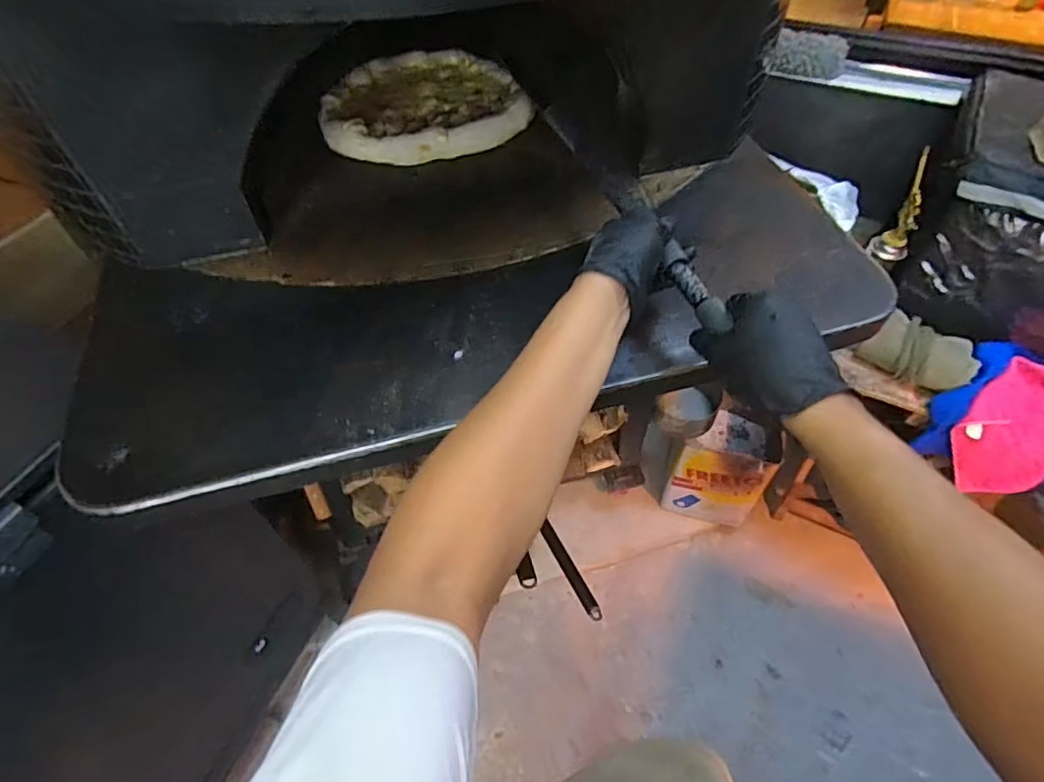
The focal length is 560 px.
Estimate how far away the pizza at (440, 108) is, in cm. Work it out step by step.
Endpoints: (322, 135), (530, 99)
Actual size ≈ 29.9 cm
Apparent size = sqrt((530 - 322)^2 + (135 - 99)^2) = 211 px
Distance = focal length * actual size / apparent size = 560 * 29.9 / 211 = 79.4 cm
